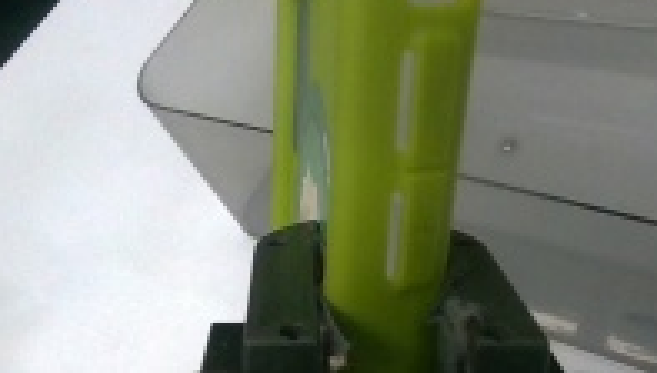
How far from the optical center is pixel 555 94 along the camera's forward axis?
13.61 inches

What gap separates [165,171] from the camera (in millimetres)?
402

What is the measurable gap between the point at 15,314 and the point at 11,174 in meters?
0.11

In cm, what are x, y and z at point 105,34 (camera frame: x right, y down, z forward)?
(-15.6, -10.5, 50.8)

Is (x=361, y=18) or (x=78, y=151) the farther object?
(x=78, y=151)

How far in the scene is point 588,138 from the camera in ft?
1.06

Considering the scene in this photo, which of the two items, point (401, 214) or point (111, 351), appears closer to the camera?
point (401, 214)

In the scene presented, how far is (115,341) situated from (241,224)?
0.08 m

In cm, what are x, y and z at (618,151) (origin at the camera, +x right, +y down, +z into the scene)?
(12.3, -1.4, 31.6)

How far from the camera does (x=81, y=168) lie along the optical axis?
0.43 meters

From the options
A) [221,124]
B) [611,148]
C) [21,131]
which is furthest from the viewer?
[21,131]

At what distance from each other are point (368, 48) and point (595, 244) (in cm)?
14.8

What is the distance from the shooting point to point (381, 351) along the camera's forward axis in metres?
0.09

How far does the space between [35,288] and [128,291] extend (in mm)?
63

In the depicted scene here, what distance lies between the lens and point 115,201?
15.78 inches

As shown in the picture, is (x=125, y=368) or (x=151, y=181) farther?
(x=151, y=181)

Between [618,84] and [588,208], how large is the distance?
166mm

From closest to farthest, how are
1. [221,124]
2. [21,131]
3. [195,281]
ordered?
[221,124] < [195,281] < [21,131]

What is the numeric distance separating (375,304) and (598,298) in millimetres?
167

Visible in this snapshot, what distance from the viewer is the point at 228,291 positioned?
337 mm

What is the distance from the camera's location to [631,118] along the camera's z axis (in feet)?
1.06

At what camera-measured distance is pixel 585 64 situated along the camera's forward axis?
0.35m

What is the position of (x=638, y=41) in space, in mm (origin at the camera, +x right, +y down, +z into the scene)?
(143, -66, 349)
